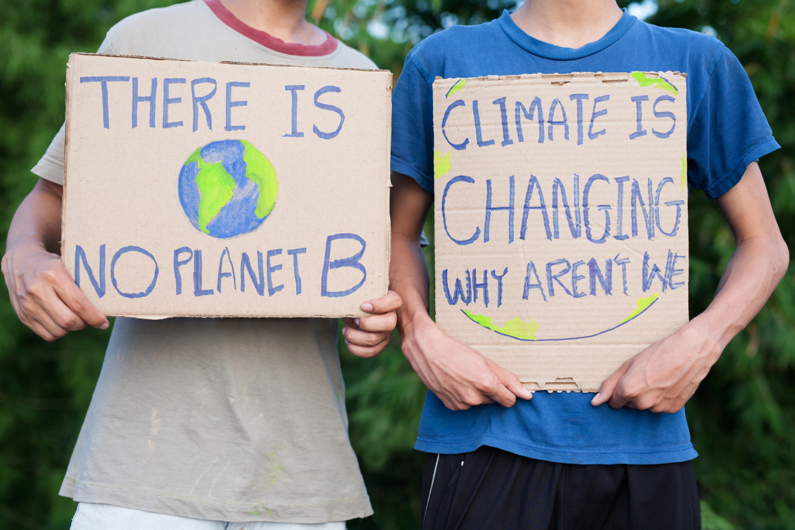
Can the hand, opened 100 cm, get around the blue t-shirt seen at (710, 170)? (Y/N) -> Y
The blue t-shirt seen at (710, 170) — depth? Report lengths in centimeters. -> 134.9
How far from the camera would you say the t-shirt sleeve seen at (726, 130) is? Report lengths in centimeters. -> 133.5
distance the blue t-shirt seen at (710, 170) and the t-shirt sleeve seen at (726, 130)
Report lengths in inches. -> 2.3
